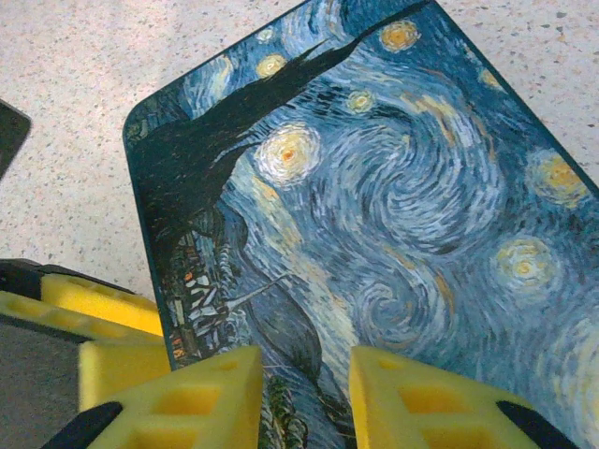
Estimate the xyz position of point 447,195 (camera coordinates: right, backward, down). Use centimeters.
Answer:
(4.1, -10.1, -0.9)

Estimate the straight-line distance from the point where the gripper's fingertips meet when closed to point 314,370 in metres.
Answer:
0.007

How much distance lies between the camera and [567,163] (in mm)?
94

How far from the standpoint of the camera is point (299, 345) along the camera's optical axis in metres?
0.101

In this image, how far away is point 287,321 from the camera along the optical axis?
0.343 feet

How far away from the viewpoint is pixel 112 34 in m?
0.307

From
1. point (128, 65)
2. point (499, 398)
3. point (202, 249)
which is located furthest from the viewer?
point (128, 65)

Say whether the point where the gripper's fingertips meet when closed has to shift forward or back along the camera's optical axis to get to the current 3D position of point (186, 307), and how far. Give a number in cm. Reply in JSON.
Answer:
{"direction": "forward", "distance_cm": 2.3}

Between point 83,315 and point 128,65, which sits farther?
point 128,65

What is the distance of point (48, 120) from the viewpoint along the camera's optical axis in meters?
0.298

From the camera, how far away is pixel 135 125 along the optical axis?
151mm

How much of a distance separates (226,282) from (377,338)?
0.049 m

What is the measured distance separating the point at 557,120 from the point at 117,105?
28.3cm

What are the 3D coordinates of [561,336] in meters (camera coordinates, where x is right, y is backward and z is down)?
(0.060, -0.083, 0.025)

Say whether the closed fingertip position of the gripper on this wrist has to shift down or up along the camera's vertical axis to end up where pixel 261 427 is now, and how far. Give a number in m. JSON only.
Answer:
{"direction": "down", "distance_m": 0.019}

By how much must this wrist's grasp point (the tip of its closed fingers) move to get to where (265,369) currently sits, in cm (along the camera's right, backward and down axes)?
(-1.1, -0.9, 0.5)

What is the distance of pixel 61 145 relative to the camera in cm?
28.2

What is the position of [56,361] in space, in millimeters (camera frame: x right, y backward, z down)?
(-66, -98, 36)

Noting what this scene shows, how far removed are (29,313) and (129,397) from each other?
0.066 metres

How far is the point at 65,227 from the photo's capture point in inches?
9.94

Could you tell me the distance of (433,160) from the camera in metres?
0.105

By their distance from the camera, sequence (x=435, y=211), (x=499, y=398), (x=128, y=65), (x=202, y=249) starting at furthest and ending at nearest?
(x=128, y=65) → (x=202, y=249) → (x=435, y=211) → (x=499, y=398)

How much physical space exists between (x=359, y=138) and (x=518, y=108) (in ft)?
0.148

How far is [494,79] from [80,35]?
35.5 centimetres

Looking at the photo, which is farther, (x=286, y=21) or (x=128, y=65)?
(x=128, y=65)

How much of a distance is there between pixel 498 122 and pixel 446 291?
5.1 centimetres
